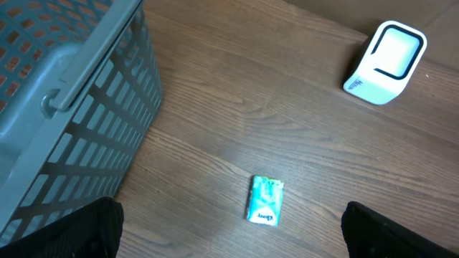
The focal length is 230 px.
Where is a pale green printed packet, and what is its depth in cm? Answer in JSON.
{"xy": [267, 193], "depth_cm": 38.7}
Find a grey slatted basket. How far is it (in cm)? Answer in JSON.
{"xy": [82, 89], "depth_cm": 16.2}
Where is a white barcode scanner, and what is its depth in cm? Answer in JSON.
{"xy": [376, 82], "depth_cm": 41.1}
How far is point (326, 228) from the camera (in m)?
0.405
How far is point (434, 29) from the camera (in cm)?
43.6
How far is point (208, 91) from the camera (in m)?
0.456
